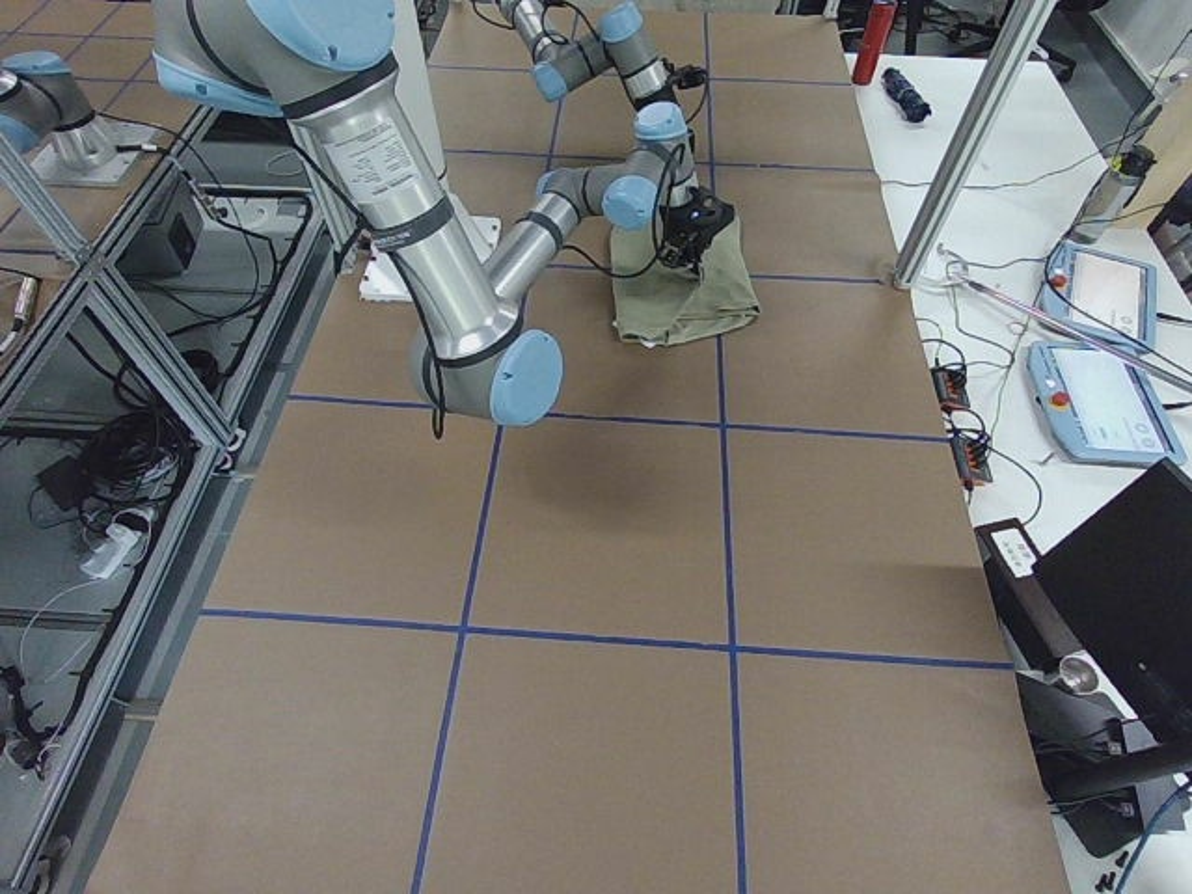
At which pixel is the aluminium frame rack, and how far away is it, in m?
(144, 369), 1.781 m
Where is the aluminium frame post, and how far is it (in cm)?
(1017, 30), 102.0 cm
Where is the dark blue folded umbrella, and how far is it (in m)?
(913, 105), 1.966 m
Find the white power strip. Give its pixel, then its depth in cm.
(118, 542), 184.9 cm
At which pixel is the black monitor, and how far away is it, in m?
(1122, 582), 0.866 m
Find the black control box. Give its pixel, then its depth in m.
(164, 246), 2.422 m
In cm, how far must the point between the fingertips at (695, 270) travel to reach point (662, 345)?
15.4
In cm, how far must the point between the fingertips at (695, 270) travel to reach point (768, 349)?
21.0
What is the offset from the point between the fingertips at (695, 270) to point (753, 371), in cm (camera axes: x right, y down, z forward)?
11.1, 19.0, 0.5
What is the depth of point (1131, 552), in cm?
84.2
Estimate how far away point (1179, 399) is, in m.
1.400
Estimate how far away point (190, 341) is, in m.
2.310
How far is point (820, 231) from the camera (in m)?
1.555
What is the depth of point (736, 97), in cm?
187.0
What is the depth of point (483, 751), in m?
0.926
